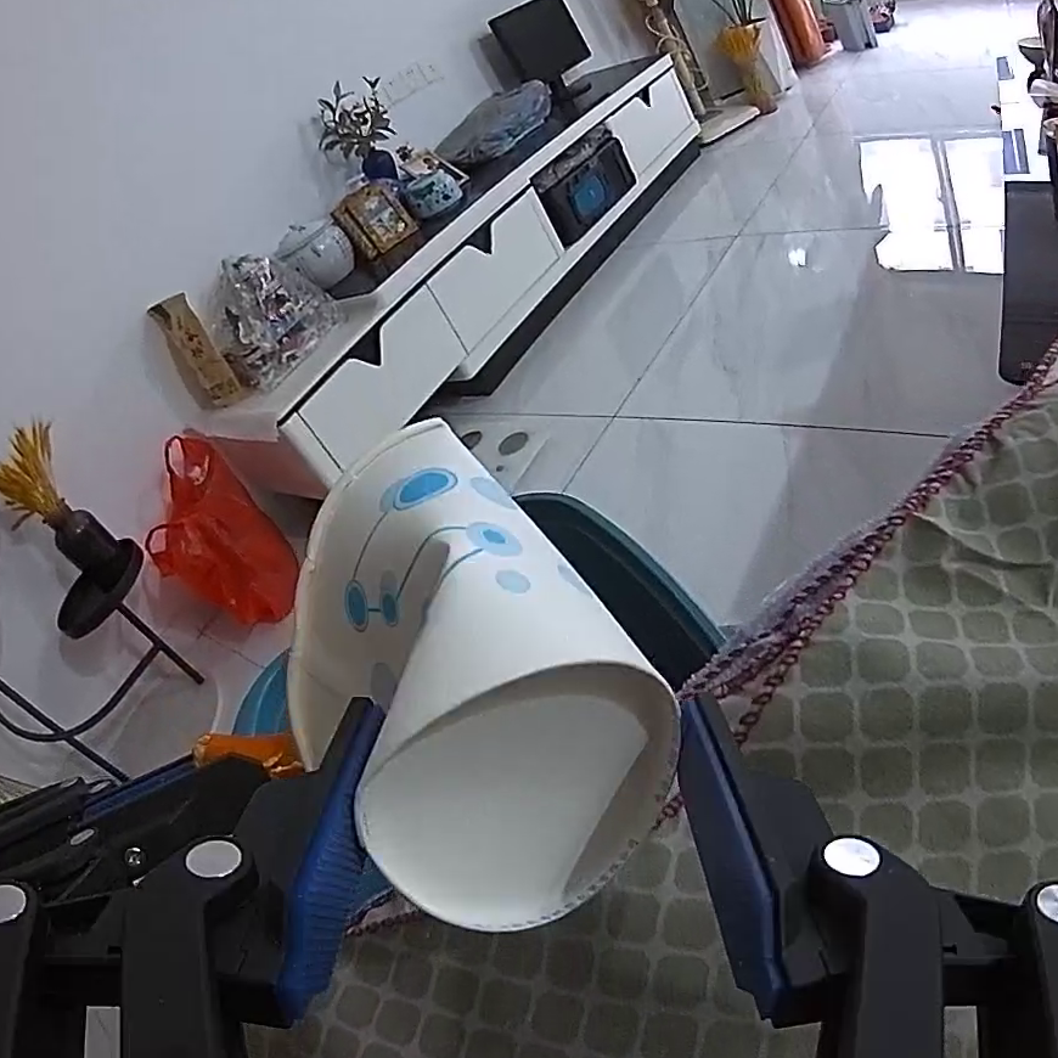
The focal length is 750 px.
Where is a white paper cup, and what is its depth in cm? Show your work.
Pixel: (522, 765)
Endpoints: (367, 767), (585, 588)
Apparent span = √((585 - 367)² + (767 - 588)²) = 282 px
Real span ≈ 4.2 cm
Depth = focal length · real span / apparent span = 750 · 4.2 / 282 = 11.2 cm
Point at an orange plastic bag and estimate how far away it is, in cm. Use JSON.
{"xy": [218, 546], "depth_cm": 134.5}
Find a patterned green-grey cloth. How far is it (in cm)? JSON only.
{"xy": [1035, 662], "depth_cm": 11.2}
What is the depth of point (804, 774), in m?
0.124
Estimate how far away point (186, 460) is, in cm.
138.5
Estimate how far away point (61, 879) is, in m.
0.127
